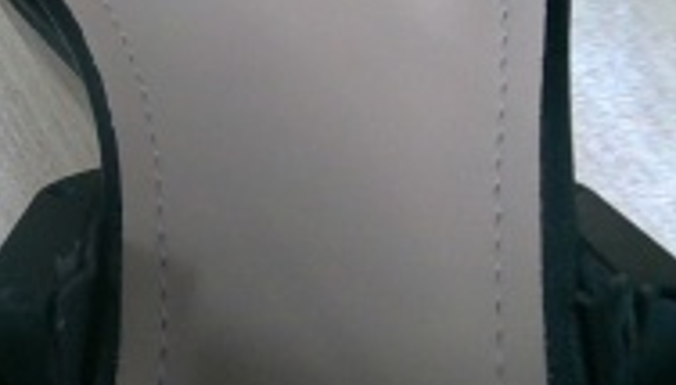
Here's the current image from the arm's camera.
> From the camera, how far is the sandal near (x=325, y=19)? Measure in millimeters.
83
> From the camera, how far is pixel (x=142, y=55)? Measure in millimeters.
82
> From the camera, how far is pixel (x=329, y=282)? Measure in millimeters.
77
